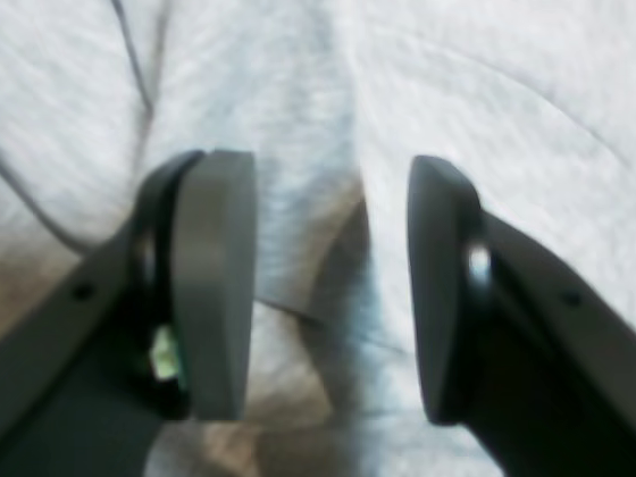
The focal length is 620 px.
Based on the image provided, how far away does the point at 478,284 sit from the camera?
0.084 meters

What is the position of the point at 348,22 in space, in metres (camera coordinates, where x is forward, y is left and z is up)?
(0.158, -0.008, 0.055)

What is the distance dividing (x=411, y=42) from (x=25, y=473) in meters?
0.140

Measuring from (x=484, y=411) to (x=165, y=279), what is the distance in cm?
5.0

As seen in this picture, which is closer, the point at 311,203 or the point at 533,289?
the point at 533,289

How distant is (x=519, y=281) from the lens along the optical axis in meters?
0.082

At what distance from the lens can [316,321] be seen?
0.487 ft

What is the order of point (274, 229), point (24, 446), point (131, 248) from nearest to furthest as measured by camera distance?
point (24, 446) < point (131, 248) < point (274, 229)

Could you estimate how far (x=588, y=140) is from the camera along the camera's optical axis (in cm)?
18.2

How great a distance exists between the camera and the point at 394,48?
0.165 m

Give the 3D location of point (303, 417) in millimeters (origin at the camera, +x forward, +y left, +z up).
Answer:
(147, 3, -43)

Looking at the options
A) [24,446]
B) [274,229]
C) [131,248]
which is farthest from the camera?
[274,229]

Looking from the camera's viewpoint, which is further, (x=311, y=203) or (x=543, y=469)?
(x=311, y=203)

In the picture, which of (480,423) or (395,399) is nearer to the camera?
(480,423)

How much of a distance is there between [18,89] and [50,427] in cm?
10.6

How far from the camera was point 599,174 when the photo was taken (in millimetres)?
186

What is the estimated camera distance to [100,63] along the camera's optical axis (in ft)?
0.496

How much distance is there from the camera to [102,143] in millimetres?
144

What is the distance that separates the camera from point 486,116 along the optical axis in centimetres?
17.4

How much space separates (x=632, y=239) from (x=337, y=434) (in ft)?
0.376

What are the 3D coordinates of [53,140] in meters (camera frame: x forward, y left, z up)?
(0.145, 0.061, 0.023)

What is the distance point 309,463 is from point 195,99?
3.55 inches

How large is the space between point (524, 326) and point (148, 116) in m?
0.102
